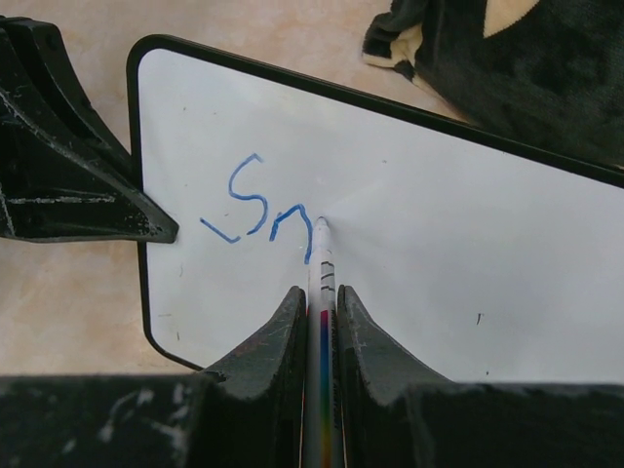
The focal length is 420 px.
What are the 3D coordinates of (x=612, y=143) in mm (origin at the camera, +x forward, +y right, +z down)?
(296, 222, -67)

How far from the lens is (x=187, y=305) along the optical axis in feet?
0.89

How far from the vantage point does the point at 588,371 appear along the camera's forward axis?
0.624 ft

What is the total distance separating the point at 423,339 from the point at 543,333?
2.24 inches

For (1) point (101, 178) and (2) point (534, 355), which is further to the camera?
(1) point (101, 178)

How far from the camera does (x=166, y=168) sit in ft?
0.72

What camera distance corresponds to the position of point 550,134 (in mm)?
322

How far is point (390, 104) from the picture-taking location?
16.9 centimetres

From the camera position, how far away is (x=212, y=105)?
19.4 cm

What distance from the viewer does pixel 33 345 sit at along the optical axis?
0.34 meters

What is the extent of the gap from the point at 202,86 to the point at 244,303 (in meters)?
0.12

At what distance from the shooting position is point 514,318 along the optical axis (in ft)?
0.63

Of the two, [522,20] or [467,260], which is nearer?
[467,260]

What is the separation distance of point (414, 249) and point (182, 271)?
5.52 inches

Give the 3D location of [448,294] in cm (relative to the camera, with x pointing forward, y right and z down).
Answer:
(19.8, 6.6, 2.9)

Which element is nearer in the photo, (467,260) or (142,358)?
(467,260)

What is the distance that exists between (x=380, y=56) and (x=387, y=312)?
0.28 m

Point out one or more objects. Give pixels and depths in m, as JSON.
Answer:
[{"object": "white marker", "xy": [324, 292], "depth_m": 0.132}, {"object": "board", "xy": [508, 253], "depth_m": 0.179}]
